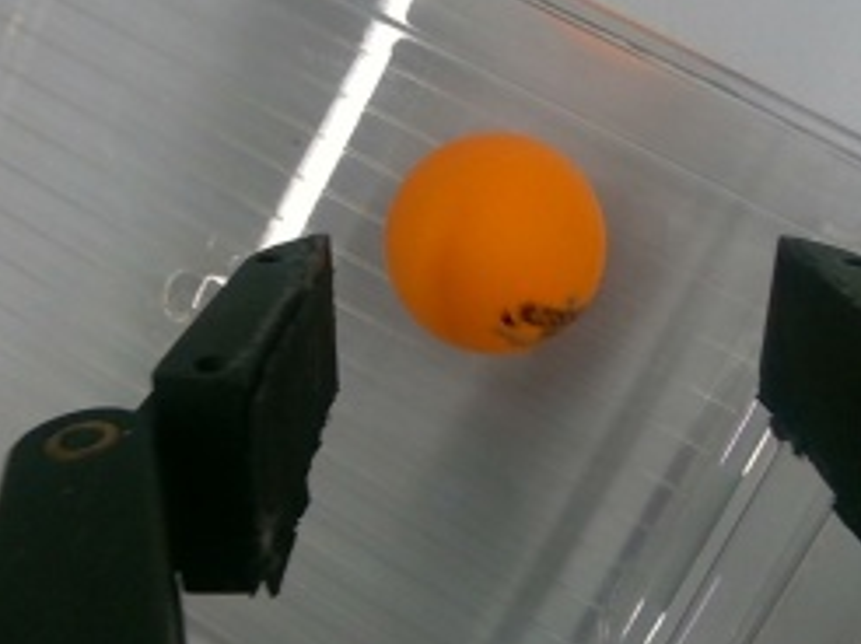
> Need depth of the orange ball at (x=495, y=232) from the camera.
12.7 centimeters
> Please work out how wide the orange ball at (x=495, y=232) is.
3.9 centimeters
